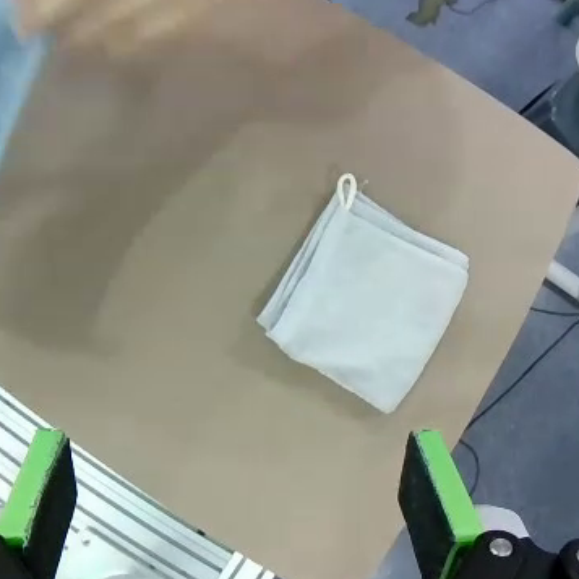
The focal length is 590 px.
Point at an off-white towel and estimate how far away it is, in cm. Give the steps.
Position in the image: (367, 294)
Edge pixels: (297, 252), (440, 337)
Size in pixels = √((440 − 297)² + (337 − 252)²) = 166 px
Actual size ≈ 17.4 cm
Depth = focal length × actual size ÷ size in pixels = 590 × 17.4 ÷ 166 = 61.8 cm
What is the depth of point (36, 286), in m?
0.616
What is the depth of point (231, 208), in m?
0.629
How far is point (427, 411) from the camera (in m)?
0.592
